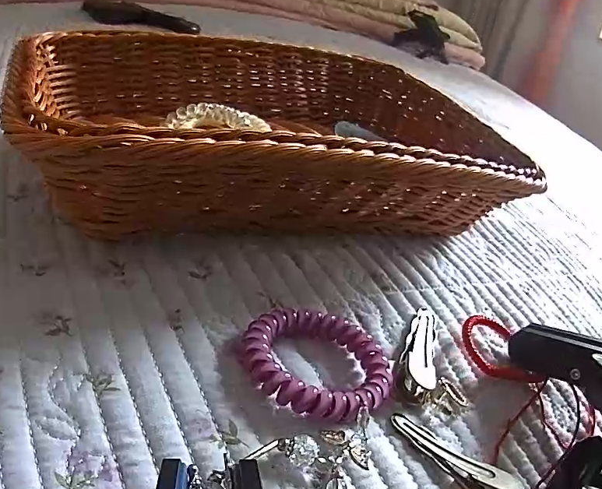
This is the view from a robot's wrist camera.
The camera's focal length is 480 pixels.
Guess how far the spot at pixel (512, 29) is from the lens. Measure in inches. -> 76.6 inches
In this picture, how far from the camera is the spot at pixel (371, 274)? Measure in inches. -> 9.1 inches
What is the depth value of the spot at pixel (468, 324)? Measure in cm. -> 21.6 centimeters
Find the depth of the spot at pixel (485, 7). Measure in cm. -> 205.0 centimeters
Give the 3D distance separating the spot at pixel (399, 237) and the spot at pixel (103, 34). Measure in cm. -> 22.4 centimeters
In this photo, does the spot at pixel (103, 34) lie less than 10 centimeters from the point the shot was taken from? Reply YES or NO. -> NO
